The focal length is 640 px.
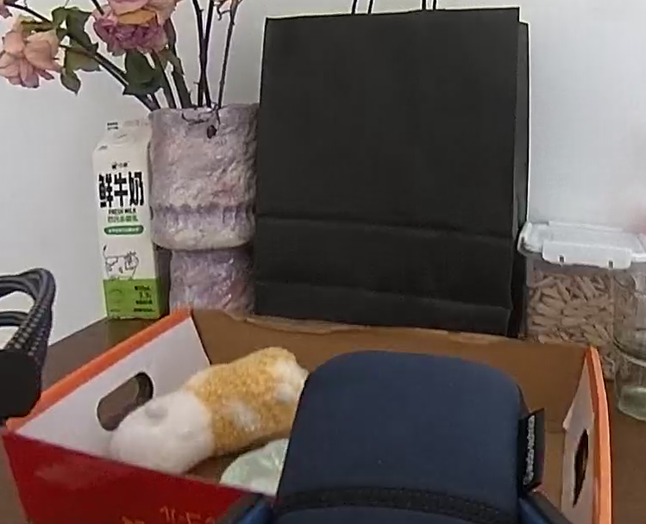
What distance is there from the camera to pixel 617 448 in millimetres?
417

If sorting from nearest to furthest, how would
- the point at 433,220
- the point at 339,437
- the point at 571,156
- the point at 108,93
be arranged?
the point at 339,437 → the point at 433,220 → the point at 571,156 → the point at 108,93

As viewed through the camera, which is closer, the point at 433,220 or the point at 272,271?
the point at 433,220

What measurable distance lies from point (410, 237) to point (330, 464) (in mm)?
454

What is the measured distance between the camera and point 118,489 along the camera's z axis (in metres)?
0.300

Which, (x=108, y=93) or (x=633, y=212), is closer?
(x=633, y=212)

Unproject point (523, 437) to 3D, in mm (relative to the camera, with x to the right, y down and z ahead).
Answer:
(47, 41, 143)

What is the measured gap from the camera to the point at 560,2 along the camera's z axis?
576mm

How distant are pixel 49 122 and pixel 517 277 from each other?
686 mm

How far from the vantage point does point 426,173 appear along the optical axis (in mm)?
557

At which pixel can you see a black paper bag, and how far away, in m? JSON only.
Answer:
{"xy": [392, 163], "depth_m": 0.569}

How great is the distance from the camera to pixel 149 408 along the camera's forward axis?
37.7 cm

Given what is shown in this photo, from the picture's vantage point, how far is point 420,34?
1.762 ft

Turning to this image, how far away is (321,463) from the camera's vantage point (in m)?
0.132

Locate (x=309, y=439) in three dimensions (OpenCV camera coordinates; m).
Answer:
(-0.003, 0.040, 0.141)

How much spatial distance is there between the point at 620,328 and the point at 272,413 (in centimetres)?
29.4

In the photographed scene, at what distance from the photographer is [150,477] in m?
0.289

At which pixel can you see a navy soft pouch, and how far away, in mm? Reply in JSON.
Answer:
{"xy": [402, 447], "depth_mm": 131}

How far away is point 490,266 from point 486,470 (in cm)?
43.4

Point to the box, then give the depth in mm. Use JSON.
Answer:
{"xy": [90, 481], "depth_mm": 307}

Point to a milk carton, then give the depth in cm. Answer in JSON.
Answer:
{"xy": [126, 232], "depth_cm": 72.0}
